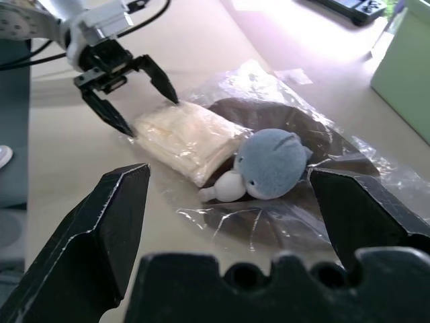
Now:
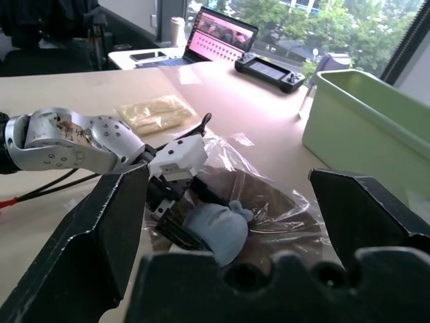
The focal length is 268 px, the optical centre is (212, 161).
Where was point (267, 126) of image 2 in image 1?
[330, 63]
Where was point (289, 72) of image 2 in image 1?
[366, 0]
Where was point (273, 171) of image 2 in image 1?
[331, 113]
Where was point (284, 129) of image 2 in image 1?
[350, 68]
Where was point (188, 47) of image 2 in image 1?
out of view
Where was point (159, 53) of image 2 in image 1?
out of view
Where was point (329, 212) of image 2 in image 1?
on the gripper
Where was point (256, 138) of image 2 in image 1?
[315, 76]
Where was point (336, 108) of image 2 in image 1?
[429, 39]
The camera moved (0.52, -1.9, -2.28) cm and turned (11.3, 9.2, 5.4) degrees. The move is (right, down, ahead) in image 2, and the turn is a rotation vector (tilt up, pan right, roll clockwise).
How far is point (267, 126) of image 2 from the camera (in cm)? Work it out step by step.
Same point in image 1: (330, 63)
Lens distortion: small
Corrected for the turn = (330, 63) rotated by (-11.3, -9.2, -5.4) degrees = (271, 115)
Disparity in y = 115 - 126 = -11 px
Pixels from centre = 115 - 161 = -46 px
Depth = (focal length * move down - pixels from centre * move ahead) / disparity = (268 * (-1.9) - (-46) * (-2.28)) / (-11) = (-509.2 - 104.88) / (-11) = -614.08 / (-11) = 55.8 cm
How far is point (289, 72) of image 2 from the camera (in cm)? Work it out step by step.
Same point in image 1: (366, 0)
Lens distortion: small
Corrected for the turn = (366, 0) rotated by (-11.3, -9.2, -5.4) degrees = (292, 63)
Disparity in y = 63 - 72 = -9 px, too small to triangulate
Depth by eye: about 71.8 cm
